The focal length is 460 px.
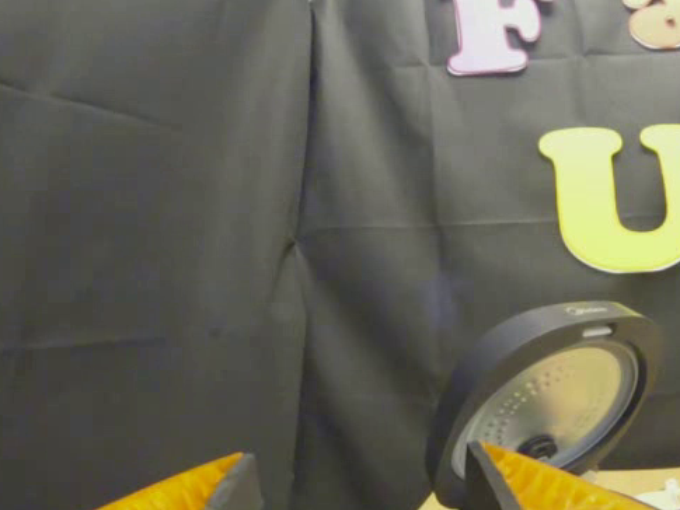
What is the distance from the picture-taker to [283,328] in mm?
998

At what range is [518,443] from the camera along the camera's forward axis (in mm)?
389

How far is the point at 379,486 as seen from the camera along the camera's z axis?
0.905 metres

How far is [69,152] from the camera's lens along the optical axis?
0.605 m

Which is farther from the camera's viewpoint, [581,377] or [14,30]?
[14,30]

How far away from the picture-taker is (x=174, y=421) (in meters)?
0.726

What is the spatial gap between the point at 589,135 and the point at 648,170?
0.149 m

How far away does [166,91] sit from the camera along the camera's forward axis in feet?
2.537

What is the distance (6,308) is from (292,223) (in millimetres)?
685

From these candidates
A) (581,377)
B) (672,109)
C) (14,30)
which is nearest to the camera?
(581,377)

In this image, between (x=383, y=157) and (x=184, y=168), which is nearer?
(x=184, y=168)

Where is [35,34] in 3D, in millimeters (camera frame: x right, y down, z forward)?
(-510, -397, 521)

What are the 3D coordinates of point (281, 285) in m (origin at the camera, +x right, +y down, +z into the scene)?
(-0.134, 0.079, 1.006)

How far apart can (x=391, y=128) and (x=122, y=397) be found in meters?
0.847

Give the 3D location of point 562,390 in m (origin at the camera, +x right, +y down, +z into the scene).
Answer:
(0.212, 0.152, 0.374)

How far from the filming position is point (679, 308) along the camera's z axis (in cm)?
67.7

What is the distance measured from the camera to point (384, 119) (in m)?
1.003

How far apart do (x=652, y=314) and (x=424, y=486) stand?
0.635 metres

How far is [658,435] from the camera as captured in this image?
2.158 ft

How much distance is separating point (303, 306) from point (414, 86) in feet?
2.141

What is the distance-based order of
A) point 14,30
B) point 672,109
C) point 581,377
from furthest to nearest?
point 672,109
point 14,30
point 581,377

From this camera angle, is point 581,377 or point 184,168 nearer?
point 581,377

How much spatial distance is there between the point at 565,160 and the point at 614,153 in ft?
0.351
